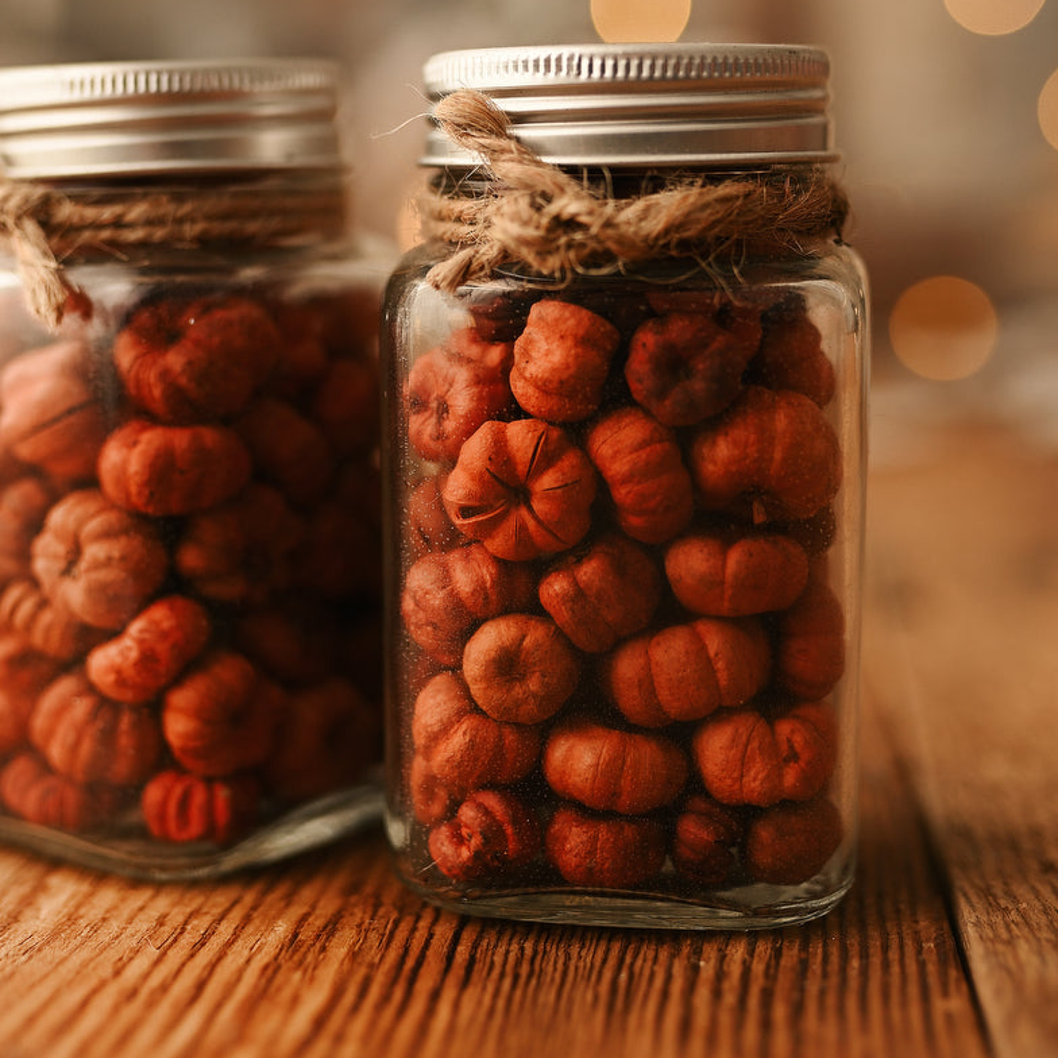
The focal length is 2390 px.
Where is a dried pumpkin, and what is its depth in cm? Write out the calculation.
Pixel: (521, 489)
Edges: (450, 475), (591, 504)
Apparent size = √((591 − 450)² + (504 − 475)²) = 144 px
Real size ≈ 2.0 cm
Depth = focal length × real size / apparent size = 2390 × 2.0 / 144 = 33.2 cm
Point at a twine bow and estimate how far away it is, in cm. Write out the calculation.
Pixel: (605, 221)
Edges: (420, 203), (845, 221)
Apparent size = √((845 − 420)² + (221 − 203)²) = 425 px
Real size ≈ 5.8 cm
Depth = focal length × real size / apparent size = 2390 × 5.8 / 425 = 32.6 cm
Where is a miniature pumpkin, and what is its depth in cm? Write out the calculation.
Pixel: (686, 671)
Edges: (605, 690), (768, 649)
Apparent size = √((768 − 605)² + (690 − 649)²) = 168 px
Real size ≈ 2.3 cm
Depth = focal length × real size / apparent size = 2390 × 2.3 / 168 = 32.7 cm
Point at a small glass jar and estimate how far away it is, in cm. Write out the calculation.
Pixel: (629, 497)
Edges: (622, 925), (636, 50)
Apparent size = √((636 − 622)² + (925 − 50)²) = 875 px
Real size ≈ 12.0 cm
Depth = focal length × real size / apparent size = 2390 × 12.0 / 875 = 32.8 cm
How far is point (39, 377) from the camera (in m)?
0.358
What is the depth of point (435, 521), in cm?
33.7
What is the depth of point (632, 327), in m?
0.325
